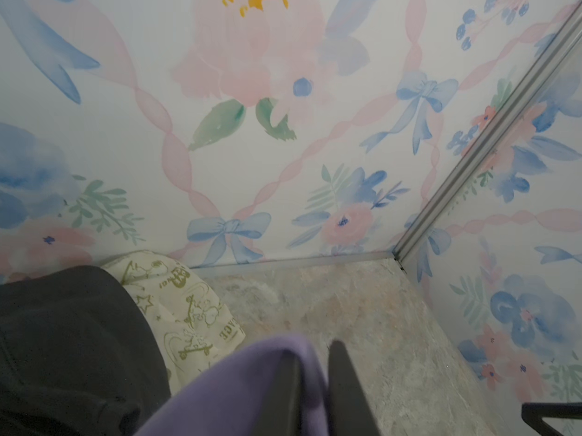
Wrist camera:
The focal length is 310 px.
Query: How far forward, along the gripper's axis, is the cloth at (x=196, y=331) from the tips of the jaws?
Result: Roughly 24.3 centimetres.
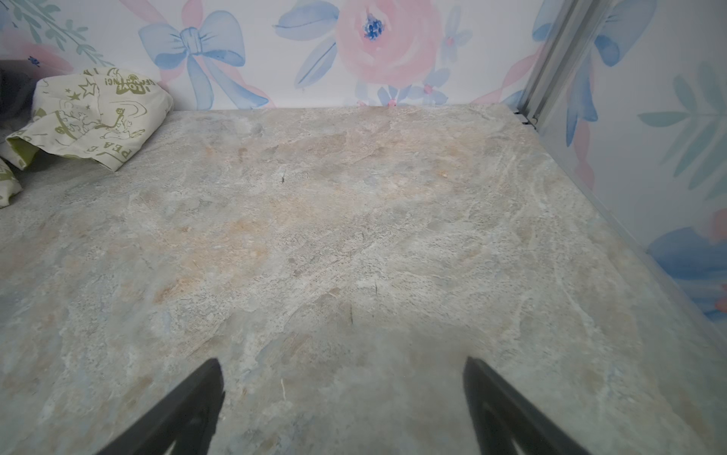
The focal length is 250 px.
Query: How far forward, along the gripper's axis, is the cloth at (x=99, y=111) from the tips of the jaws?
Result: Roughly 29.1 centimetres.
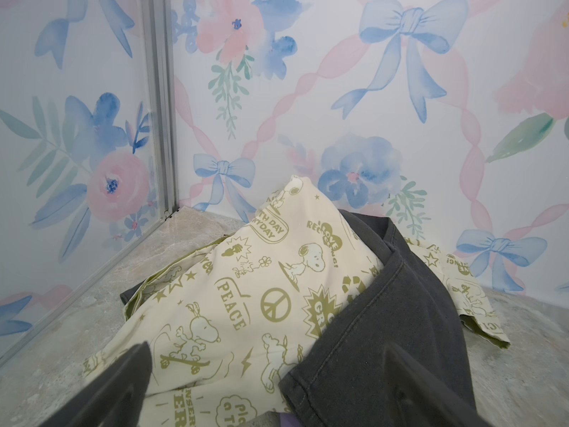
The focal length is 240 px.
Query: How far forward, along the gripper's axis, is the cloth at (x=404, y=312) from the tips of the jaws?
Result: Roughly 12.2 centimetres.
